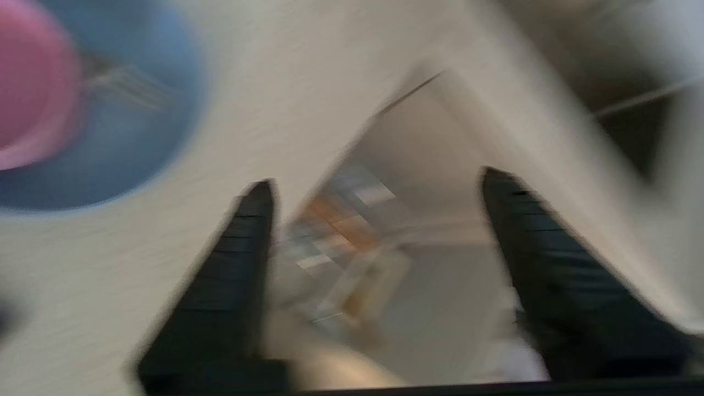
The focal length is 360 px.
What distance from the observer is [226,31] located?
316mm

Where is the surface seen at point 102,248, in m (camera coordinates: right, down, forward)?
(-0.183, 0.033, 0.261)

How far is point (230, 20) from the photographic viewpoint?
318 millimetres

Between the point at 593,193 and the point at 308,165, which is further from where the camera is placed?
the point at 593,193

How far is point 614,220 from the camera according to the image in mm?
529

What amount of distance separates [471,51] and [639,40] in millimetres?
525

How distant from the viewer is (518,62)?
48.4 centimetres

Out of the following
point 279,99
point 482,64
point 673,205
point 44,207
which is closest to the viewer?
point 44,207

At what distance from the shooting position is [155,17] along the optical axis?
0.924 ft

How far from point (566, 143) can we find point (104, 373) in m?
0.584

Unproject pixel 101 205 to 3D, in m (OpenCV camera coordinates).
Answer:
(-0.184, 0.001, 0.260)

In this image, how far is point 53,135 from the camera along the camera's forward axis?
0.829ft

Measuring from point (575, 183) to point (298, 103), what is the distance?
0.406 meters

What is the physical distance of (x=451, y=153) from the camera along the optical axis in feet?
1.997

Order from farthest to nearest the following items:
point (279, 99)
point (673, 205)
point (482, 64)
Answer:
point (673, 205)
point (482, 64)
point (279, 99)

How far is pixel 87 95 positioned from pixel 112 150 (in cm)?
4.6

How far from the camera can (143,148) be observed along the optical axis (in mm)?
273

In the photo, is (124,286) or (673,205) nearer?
(124,286)

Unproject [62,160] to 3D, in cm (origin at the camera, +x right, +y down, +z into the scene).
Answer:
(-20.9, -3.1, 25.6)

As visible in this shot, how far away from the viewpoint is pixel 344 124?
0.353 meters

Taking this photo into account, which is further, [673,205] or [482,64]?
[673,205]

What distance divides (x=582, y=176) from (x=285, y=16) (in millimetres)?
450

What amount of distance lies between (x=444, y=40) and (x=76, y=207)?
1.329 feet
